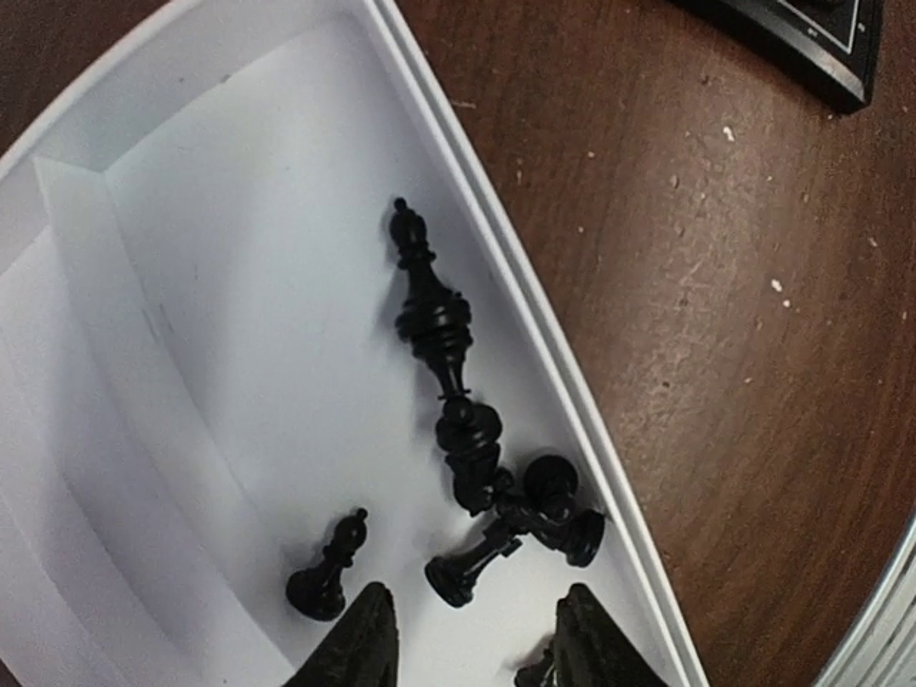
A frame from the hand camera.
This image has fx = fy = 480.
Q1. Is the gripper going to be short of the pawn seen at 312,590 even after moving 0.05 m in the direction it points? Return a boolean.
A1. False

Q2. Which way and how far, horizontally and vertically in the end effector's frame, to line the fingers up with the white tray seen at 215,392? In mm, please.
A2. It's 79 mm to the left and 22 mm up.

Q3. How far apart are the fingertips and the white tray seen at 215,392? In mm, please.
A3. Something like 98 mm.

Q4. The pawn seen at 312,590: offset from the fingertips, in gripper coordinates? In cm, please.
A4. Using the gripper's own axes, the move from the fingertips to the pawn seen at 312,590 is 4.9 cm to the left, 3.0 cm down and 2.4 cm forward.

